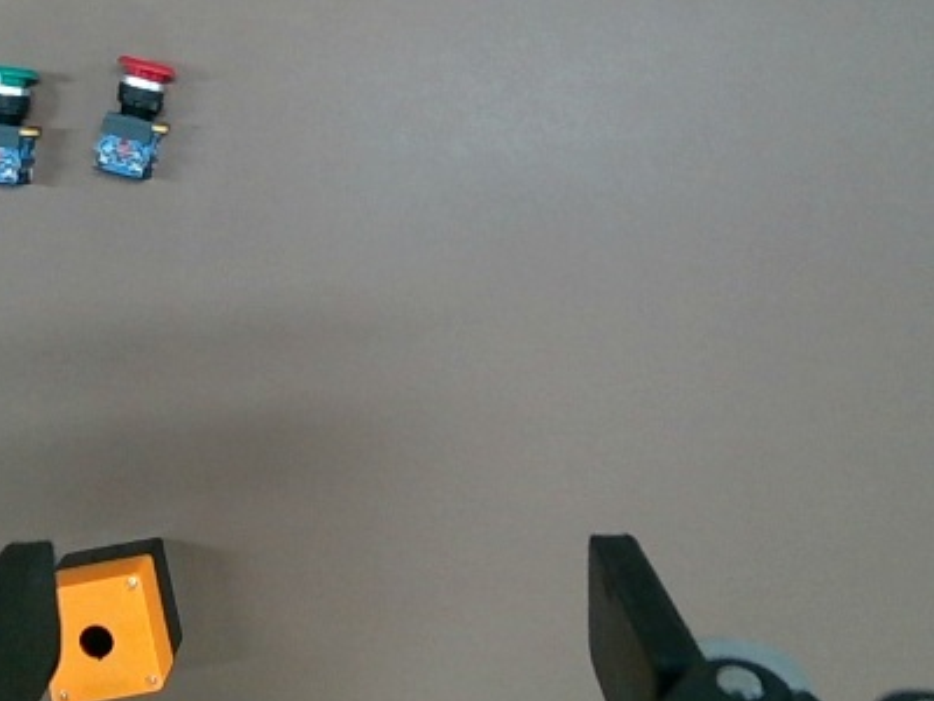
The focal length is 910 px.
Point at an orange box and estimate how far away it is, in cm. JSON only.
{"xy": [110, 625], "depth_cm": 57.2}
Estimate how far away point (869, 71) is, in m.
0.624
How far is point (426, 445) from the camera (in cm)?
63.4
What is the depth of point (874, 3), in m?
0.621
